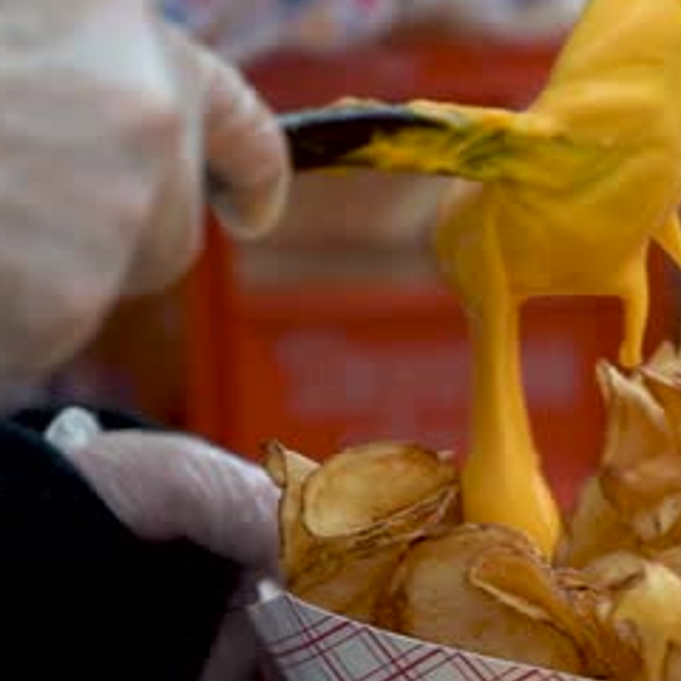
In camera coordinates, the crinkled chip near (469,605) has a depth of 77.8 centimeters.
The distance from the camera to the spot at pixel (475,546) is 78.2 centimeters.
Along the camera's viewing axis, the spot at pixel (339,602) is 79.8 centimeters out.
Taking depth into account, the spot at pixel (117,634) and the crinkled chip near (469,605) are 11.4 centimeters apart.
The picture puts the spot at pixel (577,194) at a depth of 83.6 centimeters.
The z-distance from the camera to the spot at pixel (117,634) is 84.3 centimeters.
